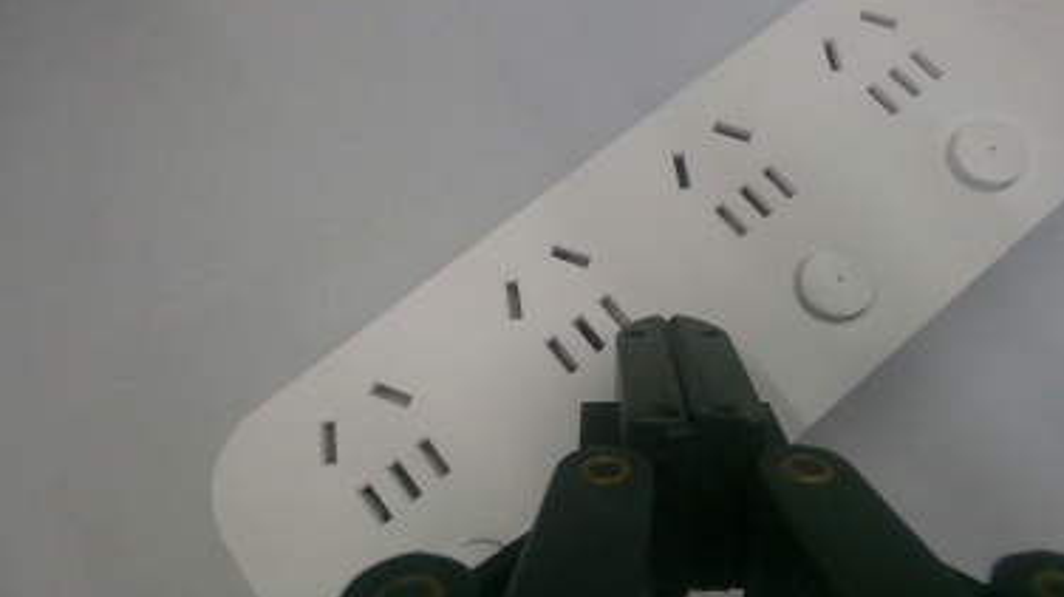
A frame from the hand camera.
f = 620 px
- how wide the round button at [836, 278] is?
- 1.4 centimeters
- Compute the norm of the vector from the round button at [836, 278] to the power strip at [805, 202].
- 1.7 centimeters
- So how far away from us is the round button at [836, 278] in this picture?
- 11.4 centimeters
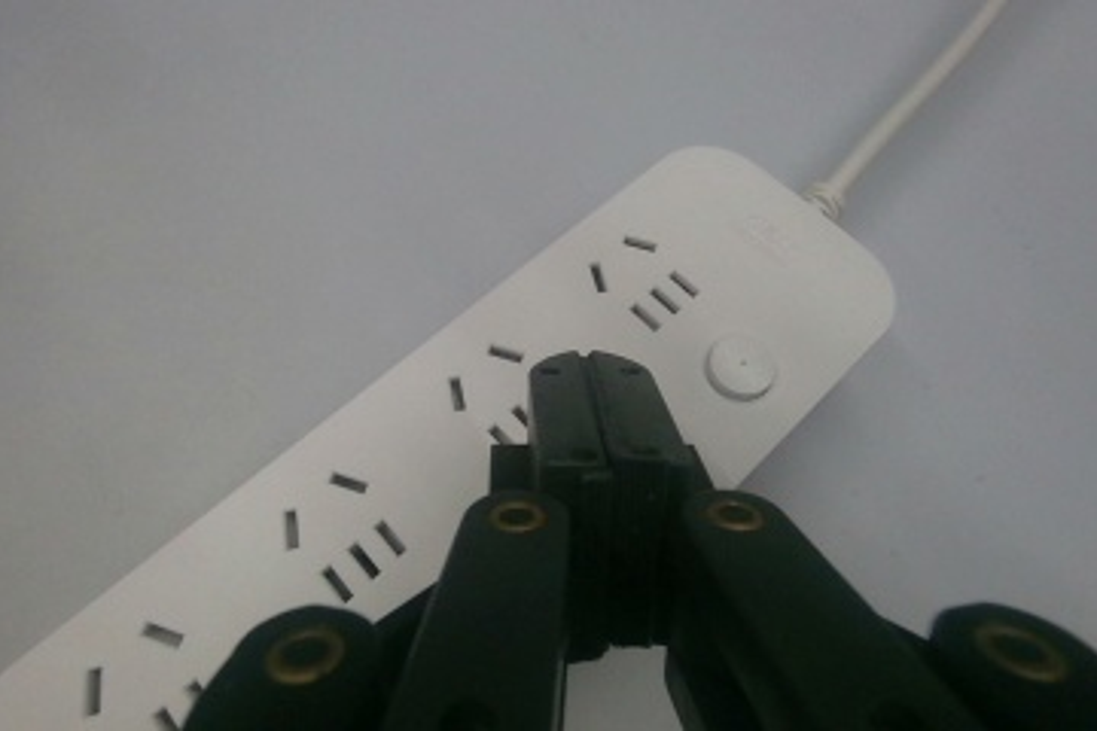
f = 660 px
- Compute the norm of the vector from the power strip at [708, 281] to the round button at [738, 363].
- 2.1 centimeters
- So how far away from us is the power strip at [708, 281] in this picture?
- 14.9 centimeters
